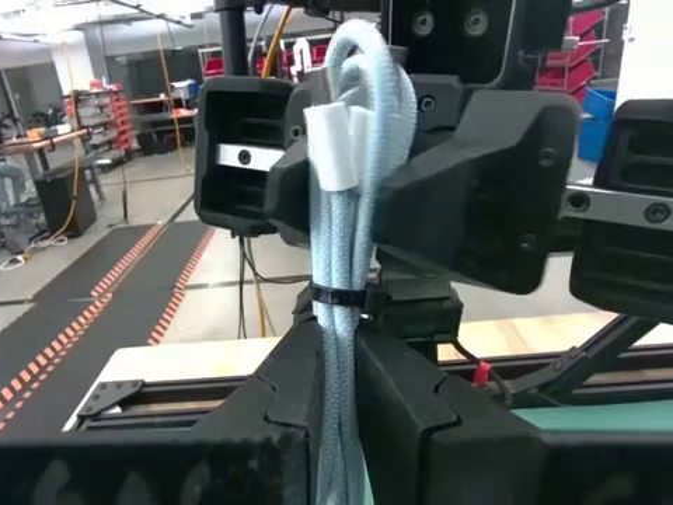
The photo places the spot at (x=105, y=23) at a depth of 4.3 m.
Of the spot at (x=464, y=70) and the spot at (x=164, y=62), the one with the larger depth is the spot at (x=164, y=62).
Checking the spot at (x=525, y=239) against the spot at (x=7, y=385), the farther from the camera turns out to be the spot at (x=7, y=385).
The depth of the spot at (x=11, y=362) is 2.1 m.
